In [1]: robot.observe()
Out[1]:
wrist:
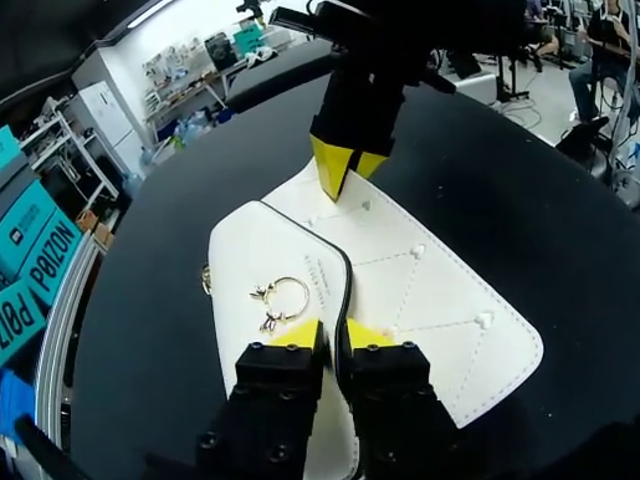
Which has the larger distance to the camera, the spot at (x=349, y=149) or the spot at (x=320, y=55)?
The spot at (x=320, y=55), I'd say.

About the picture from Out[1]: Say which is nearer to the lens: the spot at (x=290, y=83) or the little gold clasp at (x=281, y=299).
The little gold clasp at (x=281, y=299) is nearer the lens.

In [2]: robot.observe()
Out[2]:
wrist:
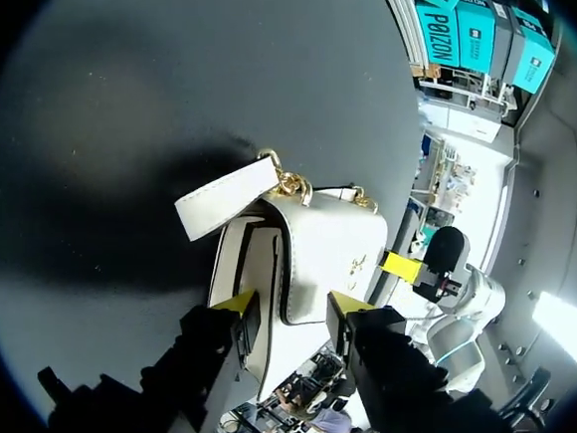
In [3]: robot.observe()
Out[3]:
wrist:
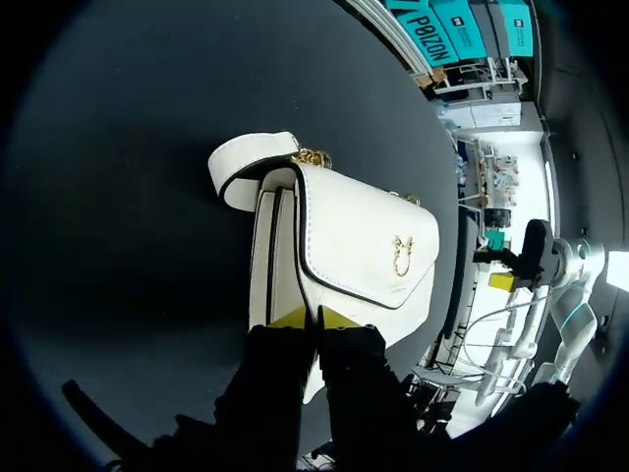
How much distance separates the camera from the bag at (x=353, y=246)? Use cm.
Its depth is about 11.8 centimetres.

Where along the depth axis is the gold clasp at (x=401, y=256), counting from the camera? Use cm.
Maybe 15.2 centimetres.

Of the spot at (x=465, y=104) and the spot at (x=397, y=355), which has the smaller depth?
That's the spot at (x=397, y=355).

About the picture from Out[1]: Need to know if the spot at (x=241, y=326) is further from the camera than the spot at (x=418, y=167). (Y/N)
N.

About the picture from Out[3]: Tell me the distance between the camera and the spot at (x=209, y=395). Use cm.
Its depth is about 10.7 centimetres.

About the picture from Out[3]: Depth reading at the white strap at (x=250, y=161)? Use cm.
Approximately 10.0 centimetres.

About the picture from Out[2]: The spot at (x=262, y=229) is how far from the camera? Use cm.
Looks like 11.1 centimetres.

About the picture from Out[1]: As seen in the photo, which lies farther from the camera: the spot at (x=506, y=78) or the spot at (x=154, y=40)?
The spot at (x=154, y=40) lies farther out.

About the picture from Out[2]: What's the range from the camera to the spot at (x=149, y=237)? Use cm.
That's 8.9 centimetres.

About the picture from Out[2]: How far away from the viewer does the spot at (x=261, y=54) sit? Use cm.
The camera is 9.9 centimetres from the spot at (x=261, y=54).

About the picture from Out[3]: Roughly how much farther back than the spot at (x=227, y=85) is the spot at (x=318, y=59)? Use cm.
by 5.4 centimetres

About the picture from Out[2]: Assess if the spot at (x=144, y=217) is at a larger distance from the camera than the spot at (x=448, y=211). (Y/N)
N.

